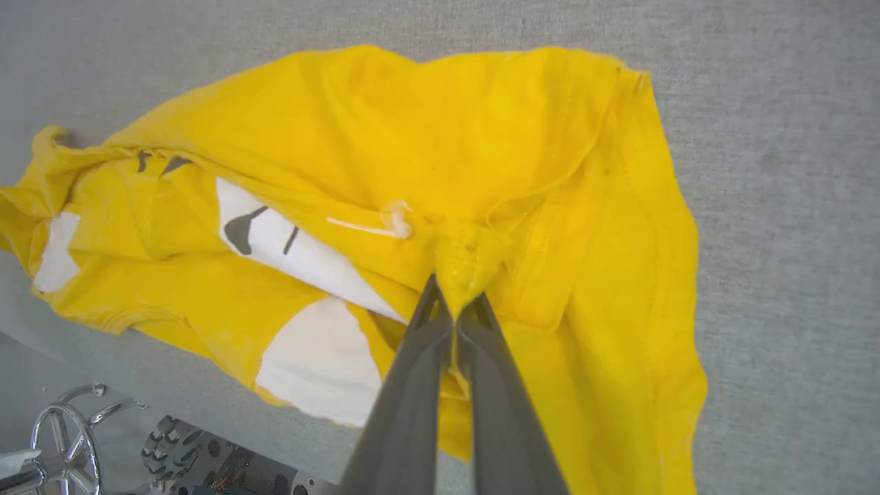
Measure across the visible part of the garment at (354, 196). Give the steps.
Real span ≈ 15.5 cm
Endpoints: (351, 426), (356, 47)
Span in the image = √((356 − 351)² + (426 − 47)²) = 379 px
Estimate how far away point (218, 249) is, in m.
0.162
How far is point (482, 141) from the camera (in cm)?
11.8
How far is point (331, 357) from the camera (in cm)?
13.2
